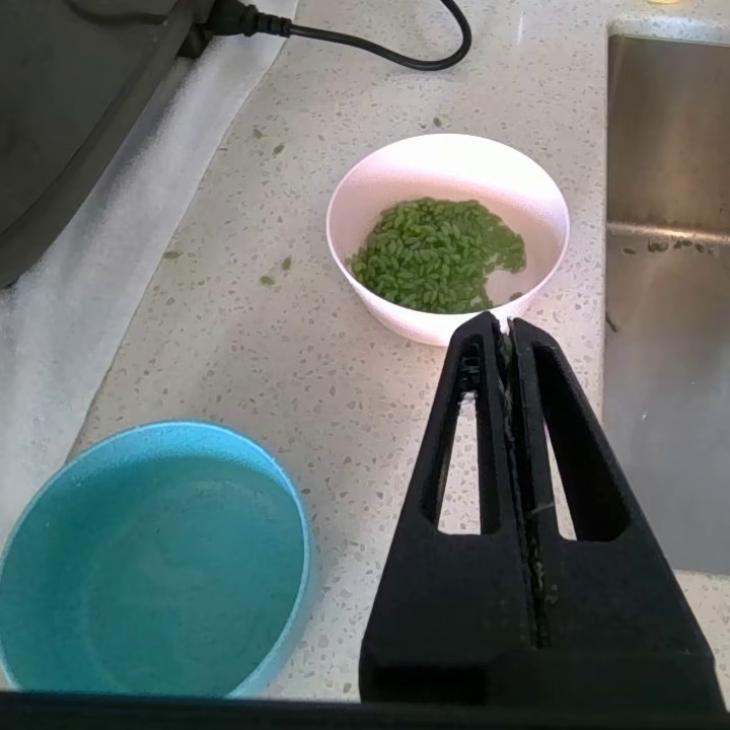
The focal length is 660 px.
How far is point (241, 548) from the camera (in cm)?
27.1
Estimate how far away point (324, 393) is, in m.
0.316
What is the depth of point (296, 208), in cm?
36.3
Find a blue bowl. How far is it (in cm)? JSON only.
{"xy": [157, 564], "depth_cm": 27.0}
